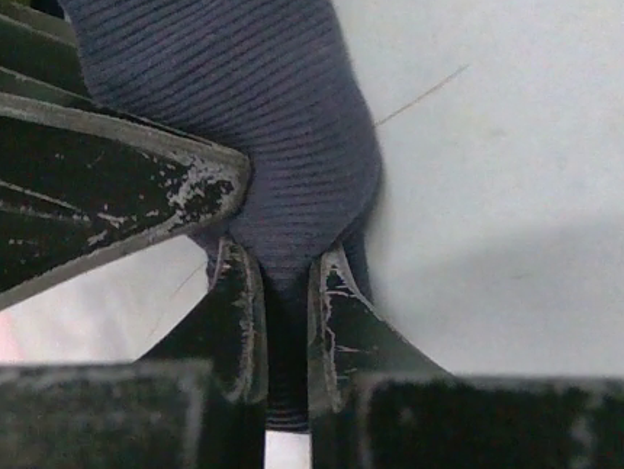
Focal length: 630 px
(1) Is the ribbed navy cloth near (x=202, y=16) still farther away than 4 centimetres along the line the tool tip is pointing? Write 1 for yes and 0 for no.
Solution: 0
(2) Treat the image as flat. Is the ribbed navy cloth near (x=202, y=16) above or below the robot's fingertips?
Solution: above
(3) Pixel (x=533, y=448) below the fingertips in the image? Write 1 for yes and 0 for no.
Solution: 1
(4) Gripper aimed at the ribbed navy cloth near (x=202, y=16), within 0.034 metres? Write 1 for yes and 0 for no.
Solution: 0
